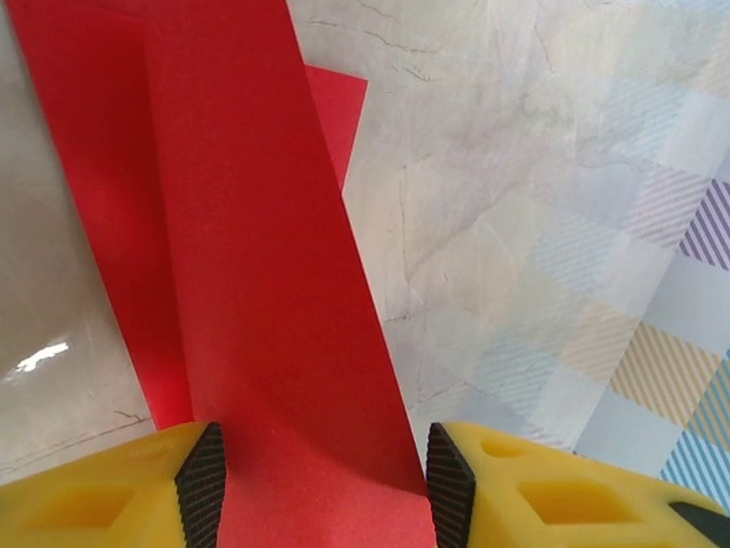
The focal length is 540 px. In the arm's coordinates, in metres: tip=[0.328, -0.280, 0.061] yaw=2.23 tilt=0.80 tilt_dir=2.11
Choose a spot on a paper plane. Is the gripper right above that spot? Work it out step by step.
Paper plane: at (246, 257)
Going straight down, the gripper lands at: (324, 448)
Offset right in the picture ≈ -0.003 m
Offset up in the picture ≈ 0.034 m
Picture right, in the arm's axes = (cos(yaw), sin(yaw)) = (cos(2.23), sin(2.23)) = (-0.612, 0.790)
Picture up, in the arm's axes = (-sin(yaw), cos(yaw)) = (-0.790, -0.612)
Move = offset right × picture right + offset up × picture up = -0.003 × (-0.612, 0.790) + 0.034 × (-0.790, -0.612) = (-0.025, -0.023) m
Goal = tip + move = (0.328, -0.280) + (-0.025, -0.023) = (0.303, -0.303) m
Length of the move = √((-0.025)² + (-0.023)²) = 0.034 m
Lined up (within 0.02 m)? 0.034 ≥ 0.02, so no
